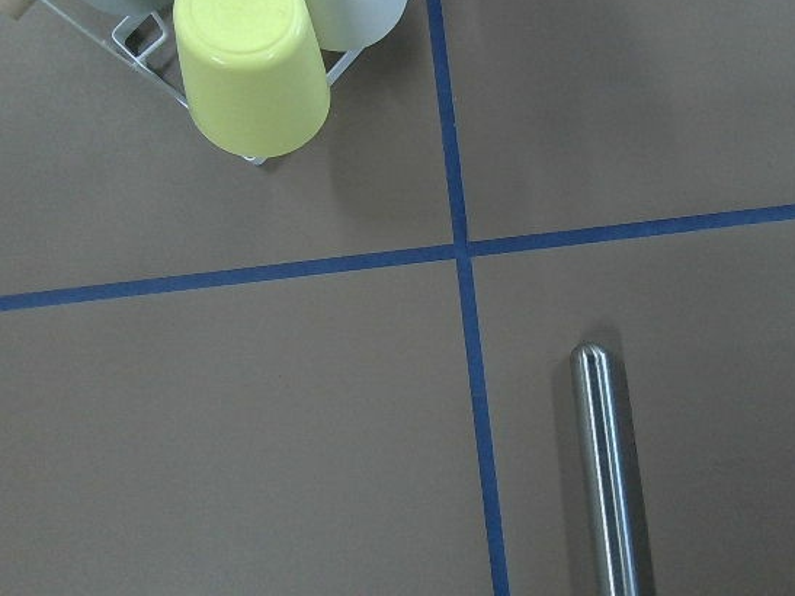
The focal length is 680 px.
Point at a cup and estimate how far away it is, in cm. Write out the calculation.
Position in the image: (253, 73)
Opposite edges: (183, 74), (315, 41)
Size in pixels = √((315 − 183)² + (74 − 41)²) = 136 px
True size ≈ 6.3 cm
Depth = focal length × true size / size in pixels = 680 × 6.3 / 136 = 31.5 cm
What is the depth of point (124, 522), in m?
0.430
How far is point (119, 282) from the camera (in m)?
0.444
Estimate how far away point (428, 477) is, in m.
0.427
